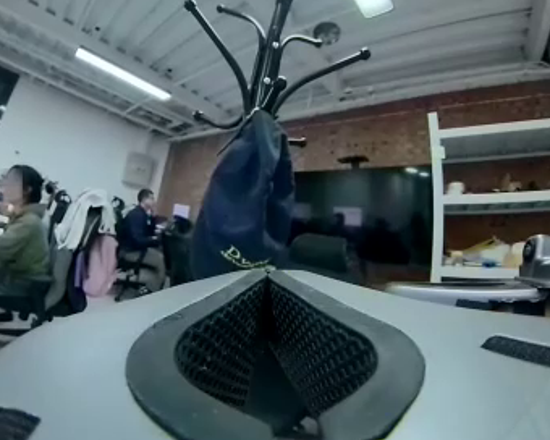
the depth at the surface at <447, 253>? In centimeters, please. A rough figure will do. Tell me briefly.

The distance from the camera to the surface at <447, 253> is 161 cm.

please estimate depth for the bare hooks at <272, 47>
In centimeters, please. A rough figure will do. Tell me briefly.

The estimated depth of the bare hooks at <272, 47> from the camera is 42 cm.

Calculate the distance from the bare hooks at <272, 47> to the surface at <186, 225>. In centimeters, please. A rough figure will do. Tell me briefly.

The Euclidean distance from the bare hooks at <272, 47> to the surface at <186, 225> measures 168 cm.

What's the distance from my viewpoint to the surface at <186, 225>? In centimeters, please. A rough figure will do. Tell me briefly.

The surface at <186, 225> lies at roughly 189 cm from the camera.

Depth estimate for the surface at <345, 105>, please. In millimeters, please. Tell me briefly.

The range from the camera to the surface at <345, 105> is 2435 mm.

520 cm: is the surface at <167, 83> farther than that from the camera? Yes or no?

no

